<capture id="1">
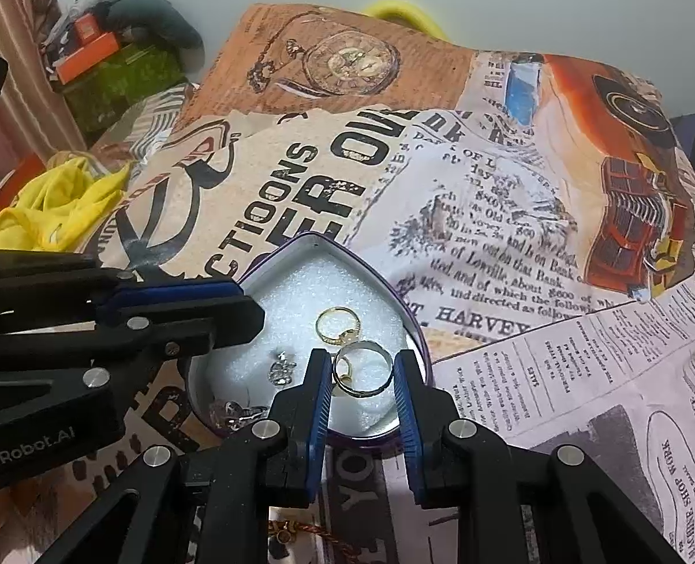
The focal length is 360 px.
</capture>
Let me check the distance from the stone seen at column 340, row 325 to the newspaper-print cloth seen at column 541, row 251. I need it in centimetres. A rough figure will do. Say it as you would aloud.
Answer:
Thirteen centimetres.
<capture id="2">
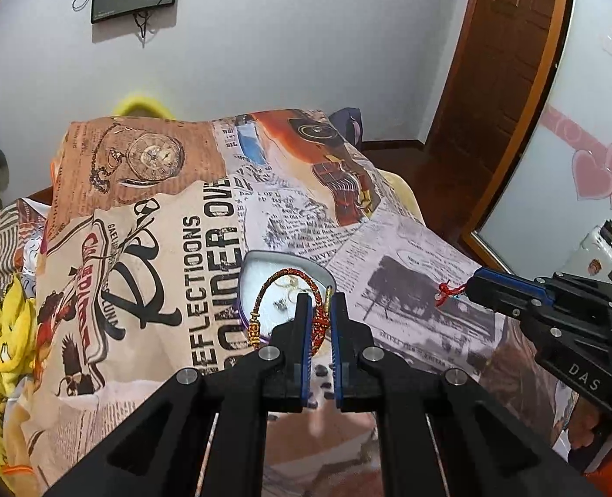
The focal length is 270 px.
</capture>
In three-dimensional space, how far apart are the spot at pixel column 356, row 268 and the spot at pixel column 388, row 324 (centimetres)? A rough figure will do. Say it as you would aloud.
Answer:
Eight centimetres.
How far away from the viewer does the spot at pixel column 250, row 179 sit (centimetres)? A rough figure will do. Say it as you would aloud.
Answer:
Forty-six centimetres.
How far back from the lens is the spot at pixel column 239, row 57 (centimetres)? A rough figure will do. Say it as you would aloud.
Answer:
One hundred four centimetres.
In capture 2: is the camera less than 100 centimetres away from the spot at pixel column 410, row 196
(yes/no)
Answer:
Yes.
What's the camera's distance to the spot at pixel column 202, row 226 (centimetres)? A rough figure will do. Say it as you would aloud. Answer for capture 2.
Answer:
Thirty-two centimetres.
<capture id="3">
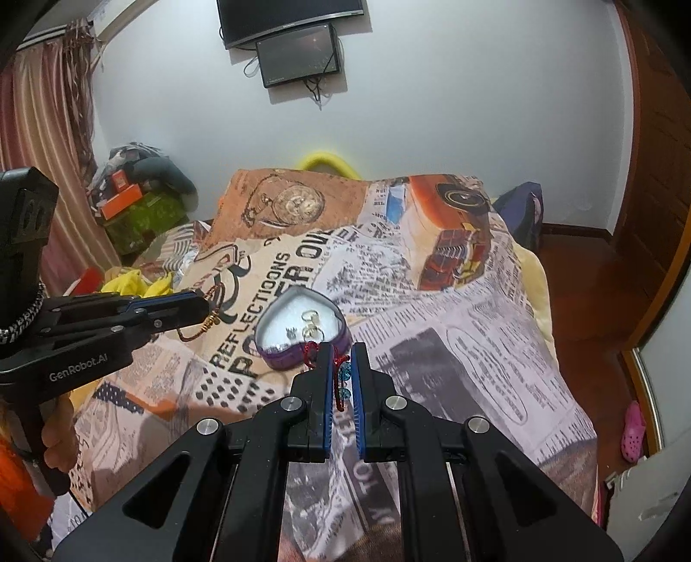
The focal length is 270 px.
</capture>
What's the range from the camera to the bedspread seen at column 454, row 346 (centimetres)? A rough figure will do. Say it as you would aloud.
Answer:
Twenty-five centimetres.
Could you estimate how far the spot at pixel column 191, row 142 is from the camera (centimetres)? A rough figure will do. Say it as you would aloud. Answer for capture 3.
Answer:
One hundred thirty-three centimetres.
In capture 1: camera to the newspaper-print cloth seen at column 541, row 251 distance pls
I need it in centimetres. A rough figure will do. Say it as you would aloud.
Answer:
Nineteen centimetres.
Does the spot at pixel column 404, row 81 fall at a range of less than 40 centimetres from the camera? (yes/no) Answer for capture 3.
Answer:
No.
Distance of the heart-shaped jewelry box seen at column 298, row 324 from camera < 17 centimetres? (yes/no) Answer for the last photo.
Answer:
No.
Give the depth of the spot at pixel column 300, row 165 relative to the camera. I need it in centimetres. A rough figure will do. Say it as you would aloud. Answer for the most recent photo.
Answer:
One hundred thirty-six centimetres.
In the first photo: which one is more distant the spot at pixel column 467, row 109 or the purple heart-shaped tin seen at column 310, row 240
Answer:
The spot at pixel column 467, row 109.
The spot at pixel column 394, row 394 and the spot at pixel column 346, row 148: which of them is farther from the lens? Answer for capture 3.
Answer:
The spot at pixel column 346, row 148.
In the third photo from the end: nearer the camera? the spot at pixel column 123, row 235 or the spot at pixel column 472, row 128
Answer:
The spot at pixel column 123, row 235.
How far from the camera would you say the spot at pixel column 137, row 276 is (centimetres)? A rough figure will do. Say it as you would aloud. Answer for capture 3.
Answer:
Sixty-three centimetres.
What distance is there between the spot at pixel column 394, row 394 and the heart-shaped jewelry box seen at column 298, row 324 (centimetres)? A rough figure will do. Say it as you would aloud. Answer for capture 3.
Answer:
Twenty-two centimetres.
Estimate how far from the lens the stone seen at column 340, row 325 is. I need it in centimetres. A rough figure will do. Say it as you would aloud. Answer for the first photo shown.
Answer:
Fifteen centimetres.
